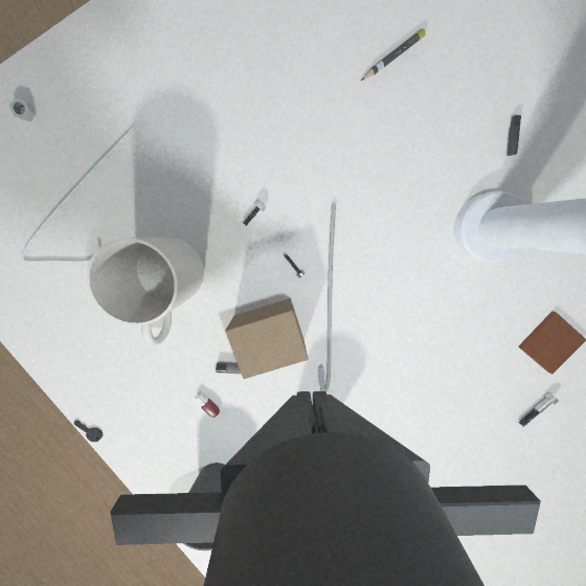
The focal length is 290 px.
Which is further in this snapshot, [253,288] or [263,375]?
[263,375]

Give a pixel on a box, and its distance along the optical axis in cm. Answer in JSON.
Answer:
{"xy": [266, 338], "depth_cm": 33.8}

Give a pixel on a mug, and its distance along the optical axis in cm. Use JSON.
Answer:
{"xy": [143, 280], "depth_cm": 38.1}

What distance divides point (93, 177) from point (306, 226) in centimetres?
27.2

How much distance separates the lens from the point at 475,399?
44.0 cm

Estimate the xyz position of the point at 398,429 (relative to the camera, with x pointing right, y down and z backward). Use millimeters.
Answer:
(163, 211, -446)

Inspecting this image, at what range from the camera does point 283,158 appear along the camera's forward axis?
362 millimetres

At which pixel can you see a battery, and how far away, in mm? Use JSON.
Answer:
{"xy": [227, 367], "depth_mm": 400}

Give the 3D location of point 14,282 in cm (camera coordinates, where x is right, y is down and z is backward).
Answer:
(-36.7, -1.4, -37.9)

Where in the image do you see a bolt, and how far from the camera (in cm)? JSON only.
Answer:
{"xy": [294, 266], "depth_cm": 38.1}

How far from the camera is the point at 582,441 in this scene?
0.463 metres

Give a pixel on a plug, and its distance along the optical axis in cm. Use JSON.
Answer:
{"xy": [207, 405], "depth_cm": 41.0}

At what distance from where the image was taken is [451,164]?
37.1 centimetres

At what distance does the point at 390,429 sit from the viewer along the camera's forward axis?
445 millimetres

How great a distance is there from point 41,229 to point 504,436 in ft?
2.391

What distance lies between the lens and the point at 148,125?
1.143 ft

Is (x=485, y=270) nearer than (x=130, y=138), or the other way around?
(x=130, y=138)

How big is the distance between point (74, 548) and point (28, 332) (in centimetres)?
156.8

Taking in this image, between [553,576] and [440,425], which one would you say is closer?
[440,425]

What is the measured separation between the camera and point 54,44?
329 millimetres

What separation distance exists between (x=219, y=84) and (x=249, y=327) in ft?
0.953

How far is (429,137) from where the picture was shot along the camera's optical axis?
0.363 meters
